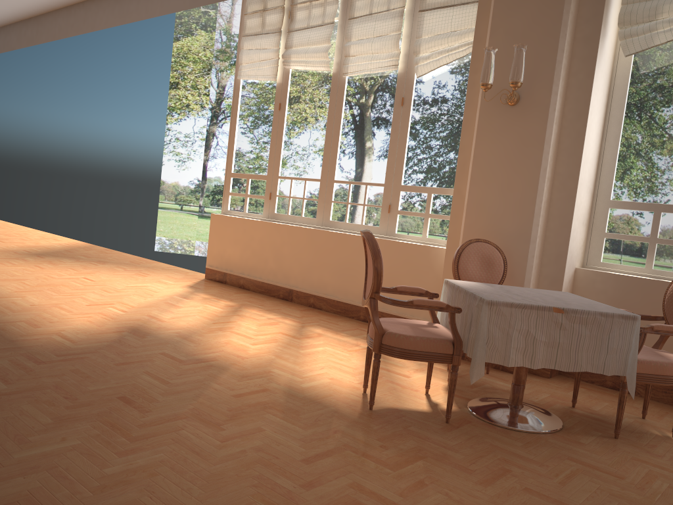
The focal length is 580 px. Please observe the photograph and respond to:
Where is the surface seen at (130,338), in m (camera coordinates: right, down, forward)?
(-1.39, 0.53, 3.93)

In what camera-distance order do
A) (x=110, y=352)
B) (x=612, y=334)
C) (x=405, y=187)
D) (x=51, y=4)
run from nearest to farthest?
(x=612, y=334) → (x=110, y=352) → (x=405, y=187) → (x=51, y=4)

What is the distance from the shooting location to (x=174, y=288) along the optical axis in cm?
615

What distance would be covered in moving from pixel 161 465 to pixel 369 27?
4.66 metres

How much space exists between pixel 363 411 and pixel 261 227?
12.3 ft

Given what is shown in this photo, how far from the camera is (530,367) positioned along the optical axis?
2.80 m

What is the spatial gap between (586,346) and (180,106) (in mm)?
11509

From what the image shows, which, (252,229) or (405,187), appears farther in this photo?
(252,229)

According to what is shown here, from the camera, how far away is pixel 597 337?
282cm

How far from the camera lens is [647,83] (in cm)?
408

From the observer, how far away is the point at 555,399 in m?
3.64

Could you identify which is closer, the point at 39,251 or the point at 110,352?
the point at 110,352

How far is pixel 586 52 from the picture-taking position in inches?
157

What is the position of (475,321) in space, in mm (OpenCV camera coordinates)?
(682, 305, 2859)

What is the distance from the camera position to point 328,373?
3.64 m

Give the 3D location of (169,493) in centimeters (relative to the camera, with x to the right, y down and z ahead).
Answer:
(-56, 79, 197)

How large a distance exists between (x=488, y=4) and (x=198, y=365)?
11.2ft

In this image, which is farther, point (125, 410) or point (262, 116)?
point (262, 116)

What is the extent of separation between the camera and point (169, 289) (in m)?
6.04

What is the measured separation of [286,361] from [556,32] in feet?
9.46

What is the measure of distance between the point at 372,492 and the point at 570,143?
2.95 meters

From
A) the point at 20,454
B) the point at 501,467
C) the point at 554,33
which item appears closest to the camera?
the point at 20,454

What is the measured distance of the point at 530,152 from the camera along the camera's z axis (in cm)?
410
